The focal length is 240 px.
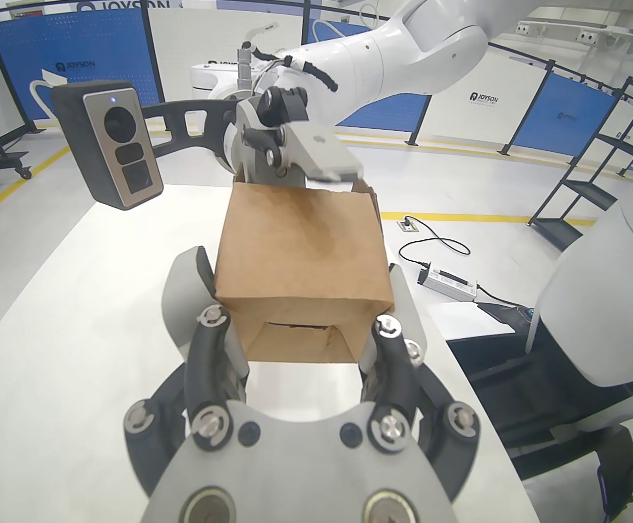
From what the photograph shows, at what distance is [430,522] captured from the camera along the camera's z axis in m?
0.044

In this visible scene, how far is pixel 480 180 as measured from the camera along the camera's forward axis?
8.149 ft

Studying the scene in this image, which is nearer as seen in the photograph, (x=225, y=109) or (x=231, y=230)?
(x=231, y=230)

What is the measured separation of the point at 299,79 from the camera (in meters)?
0.209

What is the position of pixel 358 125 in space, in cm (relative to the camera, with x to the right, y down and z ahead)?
(51.0, -165.1, 292.7)

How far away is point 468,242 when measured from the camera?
166.1 cm

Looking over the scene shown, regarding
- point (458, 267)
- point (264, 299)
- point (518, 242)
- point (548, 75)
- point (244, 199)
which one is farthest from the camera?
point (548, 75)

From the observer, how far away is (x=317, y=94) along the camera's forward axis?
228 mm

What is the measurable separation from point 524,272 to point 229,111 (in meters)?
1.913

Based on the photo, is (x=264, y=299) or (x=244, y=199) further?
(x=244, y=199)

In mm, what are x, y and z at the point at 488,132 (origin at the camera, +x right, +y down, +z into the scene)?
(2245, -1683, 3126)

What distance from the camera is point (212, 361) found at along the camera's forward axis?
0.244ft

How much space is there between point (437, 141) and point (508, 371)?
130.89 inches

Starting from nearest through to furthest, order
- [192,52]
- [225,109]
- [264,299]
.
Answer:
[264,299]
[225,109]
[192,52]

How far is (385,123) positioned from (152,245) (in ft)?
10.660

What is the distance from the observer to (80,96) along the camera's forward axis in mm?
99

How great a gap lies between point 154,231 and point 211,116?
1.033ft

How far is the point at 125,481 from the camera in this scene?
17.5 centimetres

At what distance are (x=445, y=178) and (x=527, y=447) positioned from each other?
2368 millimetres

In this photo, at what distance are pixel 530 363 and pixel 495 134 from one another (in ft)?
12.076

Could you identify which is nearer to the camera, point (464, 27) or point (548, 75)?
point (464, 27)

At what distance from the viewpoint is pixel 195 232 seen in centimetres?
43.0

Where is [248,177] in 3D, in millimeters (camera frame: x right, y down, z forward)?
(-44, -54, 152)
